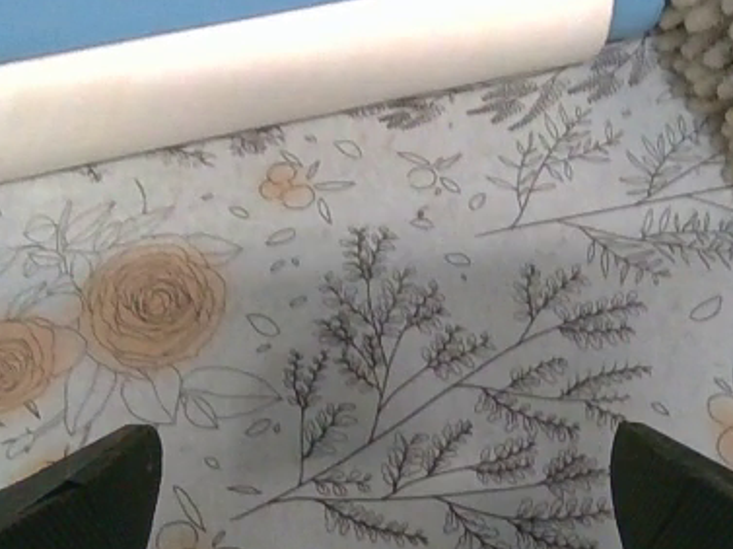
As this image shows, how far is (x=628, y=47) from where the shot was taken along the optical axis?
0.250 m

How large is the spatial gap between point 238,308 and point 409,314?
46 mm

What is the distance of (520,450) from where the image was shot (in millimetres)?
182

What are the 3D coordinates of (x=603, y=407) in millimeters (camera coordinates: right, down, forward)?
(60, 34, 188)

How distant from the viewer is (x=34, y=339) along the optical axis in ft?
0.649

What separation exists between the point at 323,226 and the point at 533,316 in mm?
63

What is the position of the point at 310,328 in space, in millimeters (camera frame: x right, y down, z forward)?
(-15, 14, 199)

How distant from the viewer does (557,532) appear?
0.172m

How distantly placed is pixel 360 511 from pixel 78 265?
0.103 meters

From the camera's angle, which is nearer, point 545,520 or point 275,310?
point 545,520

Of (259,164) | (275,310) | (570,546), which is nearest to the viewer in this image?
(570,546)

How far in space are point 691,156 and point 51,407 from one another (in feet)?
0.636

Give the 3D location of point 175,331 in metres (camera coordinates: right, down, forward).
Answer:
(-0.050, 0.015, 0.199)

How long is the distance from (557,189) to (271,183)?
0.083 m

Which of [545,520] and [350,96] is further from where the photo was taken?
[350,96]

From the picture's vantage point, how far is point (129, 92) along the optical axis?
200mm

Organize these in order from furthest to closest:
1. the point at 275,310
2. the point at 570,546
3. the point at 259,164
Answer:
the point at 259,164 → the point at 275,310 → the point at 570,546

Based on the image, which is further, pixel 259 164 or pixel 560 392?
pixel 259 164

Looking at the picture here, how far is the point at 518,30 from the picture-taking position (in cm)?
21.3

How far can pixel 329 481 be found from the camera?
7.02 inches

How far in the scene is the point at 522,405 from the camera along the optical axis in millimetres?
188

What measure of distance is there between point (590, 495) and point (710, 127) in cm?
12.4

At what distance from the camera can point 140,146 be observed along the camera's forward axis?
0.218 metres
